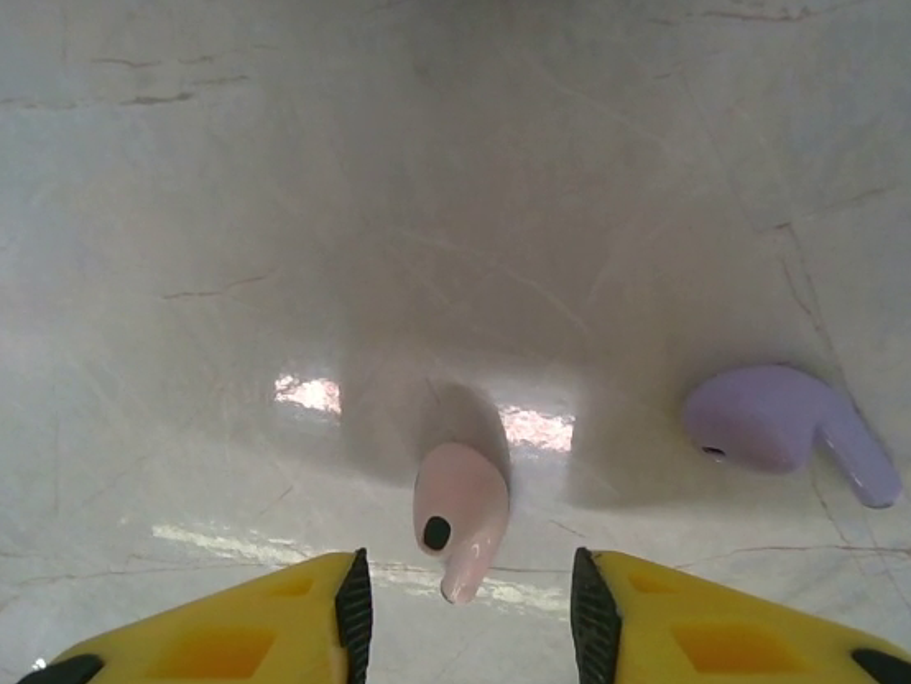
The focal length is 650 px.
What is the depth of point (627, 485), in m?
0.100
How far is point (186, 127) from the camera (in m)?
0.084
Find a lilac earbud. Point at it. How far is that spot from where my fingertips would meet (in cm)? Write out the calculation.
Where the fingertips would meet: at (469, 584), depth ~ 9.3 cm
Lilac earbud: at (788, 428), depth ~ 8.1 cm
Ahead = object depth - fingertip depth = 8.1 - 9.3 = -1.2 cm
Right of the fingertips ~ 4.0 cm
Down from the fingertips ~ -2.4 cm
Total distance = sqrt(ahead**2 + right**2 + down**2) = sqrt((-1.2)**2 + 4.0**2 + (-2.4)**2) = 4.8 cm
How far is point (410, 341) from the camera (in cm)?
9.4
